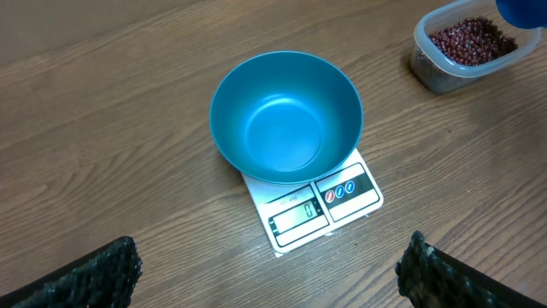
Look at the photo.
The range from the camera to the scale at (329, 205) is 0.346 meters.
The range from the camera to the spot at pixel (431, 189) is 0.370 meters.
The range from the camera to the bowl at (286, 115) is 0.372 meters.
